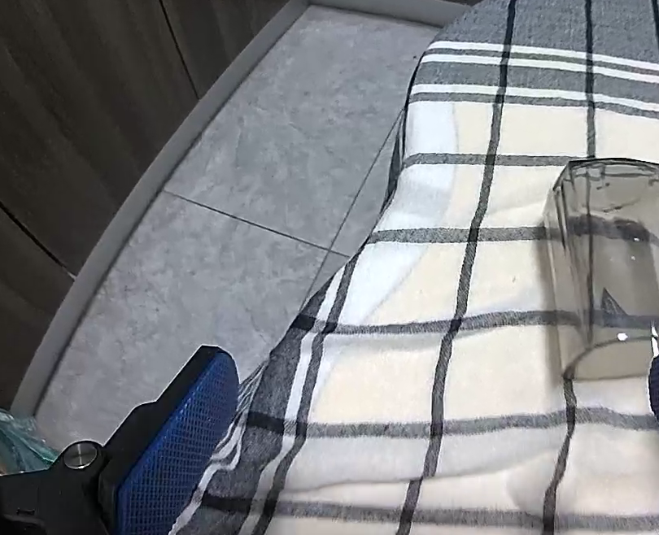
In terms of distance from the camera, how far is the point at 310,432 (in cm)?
21.9

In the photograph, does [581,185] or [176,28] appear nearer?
[581,185]

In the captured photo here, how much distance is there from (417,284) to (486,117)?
0.122 m

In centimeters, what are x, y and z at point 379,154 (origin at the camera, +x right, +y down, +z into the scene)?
(9.1, -20.9, 91.3)

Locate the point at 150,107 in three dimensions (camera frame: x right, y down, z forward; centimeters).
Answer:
(-31.8, -25.8, 79.1)

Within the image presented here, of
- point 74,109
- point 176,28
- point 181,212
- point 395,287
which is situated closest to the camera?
point 395,287

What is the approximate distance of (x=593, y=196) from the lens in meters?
0.193

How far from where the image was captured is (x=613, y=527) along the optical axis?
173 mm

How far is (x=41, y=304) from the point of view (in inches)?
27.37

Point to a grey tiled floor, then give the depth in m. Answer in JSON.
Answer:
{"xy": [254, 178], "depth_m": 0.930}

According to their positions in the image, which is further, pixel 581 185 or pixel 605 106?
pixel 605 106

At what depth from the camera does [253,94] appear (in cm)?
103.2

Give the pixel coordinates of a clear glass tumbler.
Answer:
(629,263)

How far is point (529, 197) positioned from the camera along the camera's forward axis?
0.843 feet

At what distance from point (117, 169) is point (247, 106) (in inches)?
13.89

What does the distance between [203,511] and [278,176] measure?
0.773 meters

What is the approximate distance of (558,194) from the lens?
206 mm

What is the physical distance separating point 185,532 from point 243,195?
77.1 centimetres

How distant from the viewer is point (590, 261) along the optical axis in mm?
181
